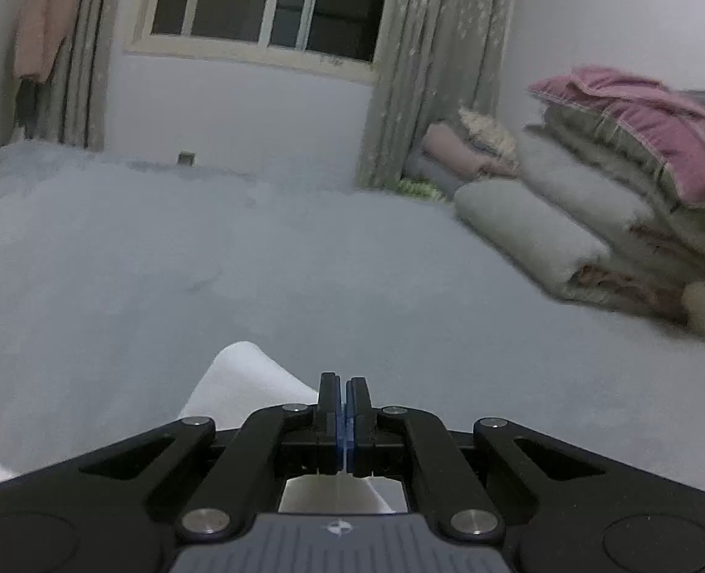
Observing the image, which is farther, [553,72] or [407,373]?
[553,72]

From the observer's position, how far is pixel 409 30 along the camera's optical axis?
82.35 inches

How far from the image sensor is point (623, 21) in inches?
56.80

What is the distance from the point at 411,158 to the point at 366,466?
234.5 centimetres

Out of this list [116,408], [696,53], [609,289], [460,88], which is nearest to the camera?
[116,408]

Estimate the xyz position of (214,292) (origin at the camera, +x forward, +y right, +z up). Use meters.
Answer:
(0.549, -0.170, -0.008)

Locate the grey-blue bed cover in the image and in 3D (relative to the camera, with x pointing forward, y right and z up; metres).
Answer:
[152, 271], at (0.569, -0.265, 0.019)

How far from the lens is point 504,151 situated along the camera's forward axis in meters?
1.865

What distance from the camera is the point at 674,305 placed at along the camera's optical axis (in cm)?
78.6

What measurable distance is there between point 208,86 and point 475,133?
4.486ft

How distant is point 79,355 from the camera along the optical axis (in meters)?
0.365

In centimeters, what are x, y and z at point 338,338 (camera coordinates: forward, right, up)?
(51.0, -1.5, -5.8)

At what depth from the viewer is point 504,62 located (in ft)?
7.641

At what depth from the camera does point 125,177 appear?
102.3 cm

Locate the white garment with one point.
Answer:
(244, 375)

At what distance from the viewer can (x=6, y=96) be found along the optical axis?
1.744 metres

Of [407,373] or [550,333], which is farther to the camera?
[550,333]

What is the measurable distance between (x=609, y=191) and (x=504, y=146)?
1145mm

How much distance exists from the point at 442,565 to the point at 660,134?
3.007 feet
